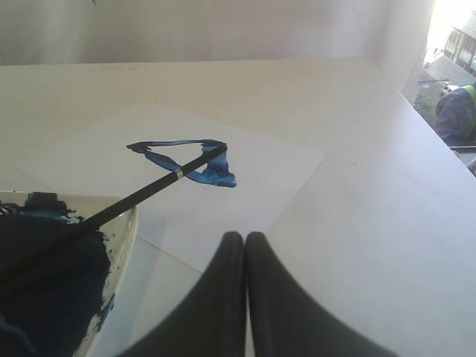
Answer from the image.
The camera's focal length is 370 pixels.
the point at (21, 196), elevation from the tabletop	19 mm
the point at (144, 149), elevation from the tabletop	0 mm
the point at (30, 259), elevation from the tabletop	26 mm
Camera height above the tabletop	257 mm
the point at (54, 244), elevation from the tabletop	30 mm
